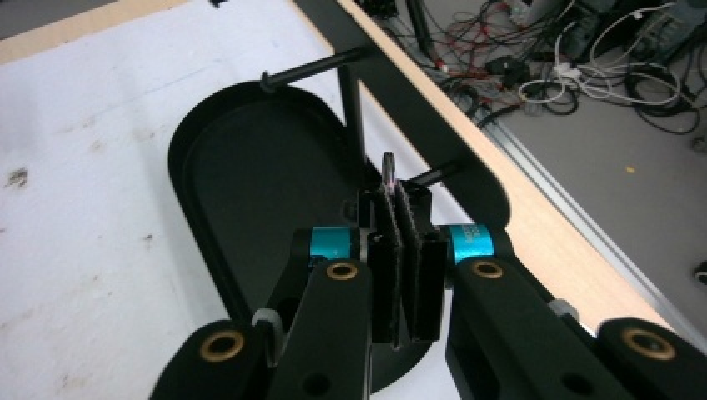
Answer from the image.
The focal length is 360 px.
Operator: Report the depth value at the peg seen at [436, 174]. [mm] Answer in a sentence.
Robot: It's 118 mm away.
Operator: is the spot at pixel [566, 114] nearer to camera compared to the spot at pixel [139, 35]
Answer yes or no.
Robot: No.
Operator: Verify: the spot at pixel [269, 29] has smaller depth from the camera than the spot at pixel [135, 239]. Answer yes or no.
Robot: No.
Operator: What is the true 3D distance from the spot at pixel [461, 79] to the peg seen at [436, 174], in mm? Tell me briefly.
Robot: Around 1278 mm.
